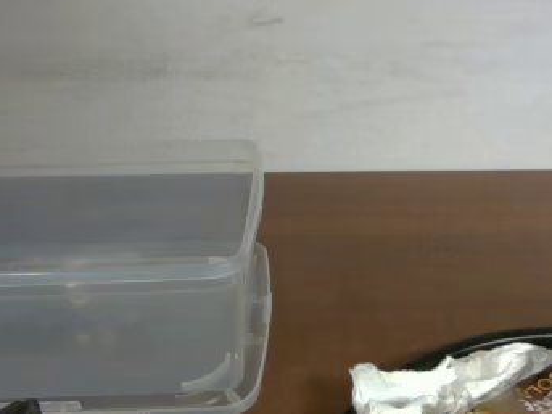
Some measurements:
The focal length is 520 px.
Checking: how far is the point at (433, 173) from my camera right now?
61.3 centimetres
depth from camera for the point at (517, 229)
48.9 centimetres
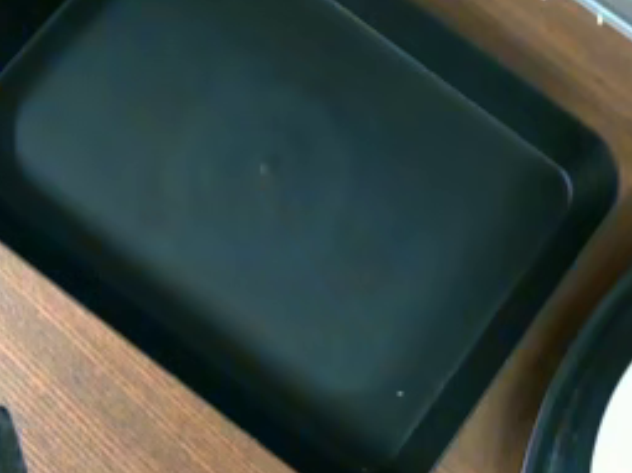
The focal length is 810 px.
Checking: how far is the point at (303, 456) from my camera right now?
36.0 centimetres
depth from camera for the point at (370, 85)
38.2 centimetres
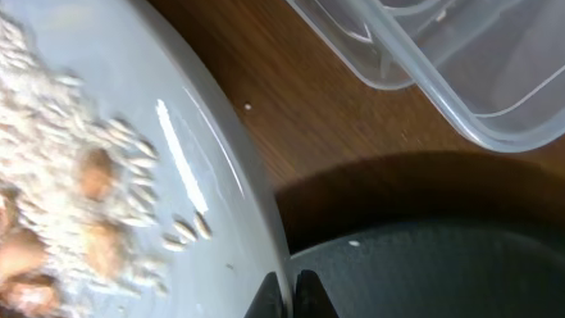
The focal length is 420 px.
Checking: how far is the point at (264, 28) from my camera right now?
19.8 centimetres
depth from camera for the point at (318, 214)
23.1 centimetres
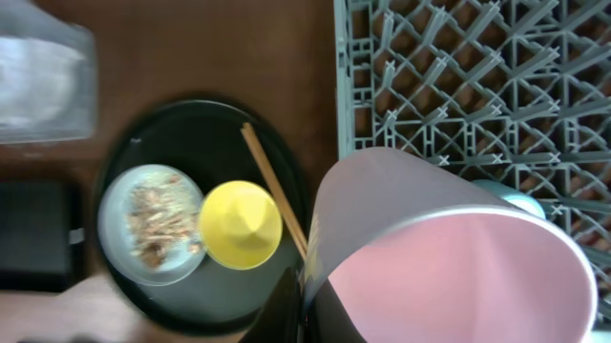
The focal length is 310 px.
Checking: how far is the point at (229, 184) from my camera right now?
42.8 centimetres
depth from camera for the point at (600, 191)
36.9 centimetres
